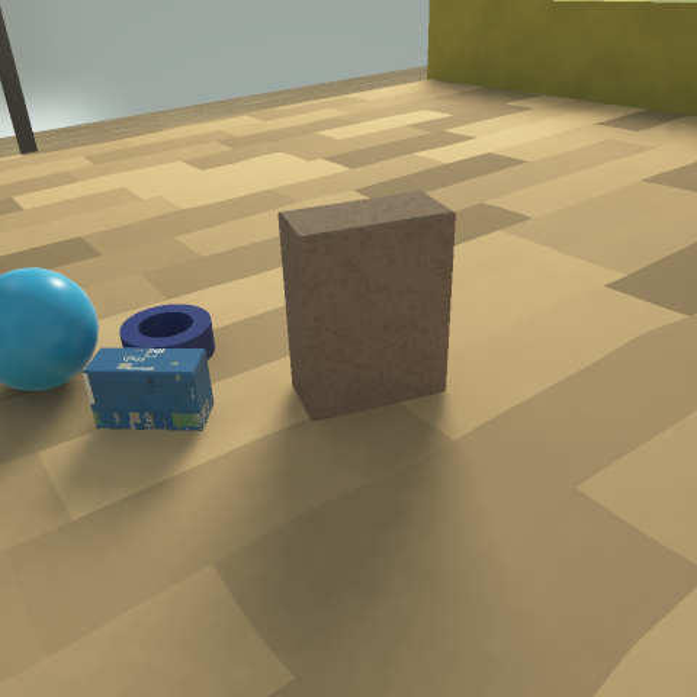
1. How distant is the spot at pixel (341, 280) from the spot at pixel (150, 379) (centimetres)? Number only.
10.3
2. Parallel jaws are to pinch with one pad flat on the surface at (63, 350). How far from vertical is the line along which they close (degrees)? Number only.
88
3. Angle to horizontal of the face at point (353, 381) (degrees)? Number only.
90
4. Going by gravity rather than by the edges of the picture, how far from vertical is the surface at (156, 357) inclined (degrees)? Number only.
90
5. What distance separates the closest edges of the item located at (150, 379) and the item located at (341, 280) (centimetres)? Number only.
4.3
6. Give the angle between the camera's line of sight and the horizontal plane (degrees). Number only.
31
